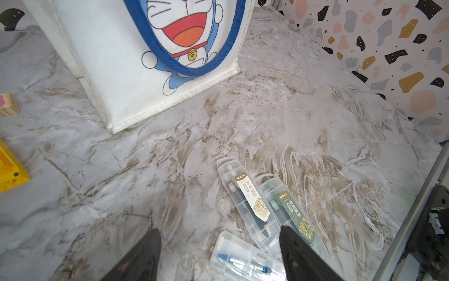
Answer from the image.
- Should the end effector go left or right so it's aligned with the green label at x=301, y=223?
- Going by the photo, right.
- Estimate the straight-line distance from the gripper tips to the white label at x=245, y=184.
- Distance is 0.156 m.
- What's the distance from my viewpoint to the green label at x=301, y=223?
- 0.235 m, roughly.
